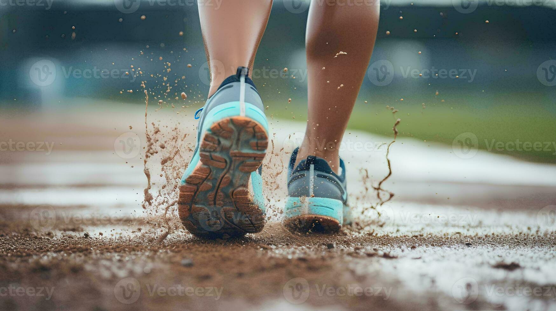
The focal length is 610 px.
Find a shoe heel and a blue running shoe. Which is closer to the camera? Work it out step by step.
Shoe heel: at (313, 214), depth ~ 84.0 cm
Blue running shoe: at (226, 164), depth ~ 71.6 cm
Compare the depths: 71.6 < 84.0
Answer: blue running shoe
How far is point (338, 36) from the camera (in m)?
0.891
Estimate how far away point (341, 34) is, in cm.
89.1
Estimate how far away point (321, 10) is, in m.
0.906
